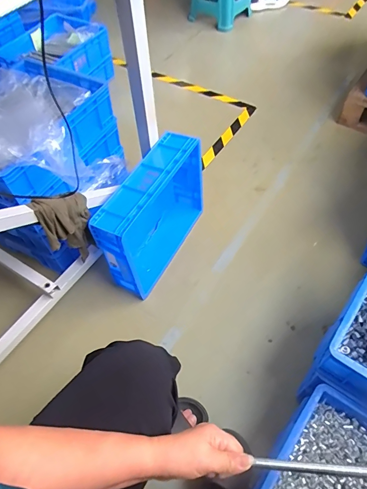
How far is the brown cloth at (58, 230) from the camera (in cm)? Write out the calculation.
Opposite edges: (83, 194), (83, 260)
True size: about 16.1 cm
Apparent size = 260 - 194 = 66 px
Focal length: about 340 px
Distance from the camera = focal length * true size / apparent size = 340 * 16.1 / 66 = 82.9 cm
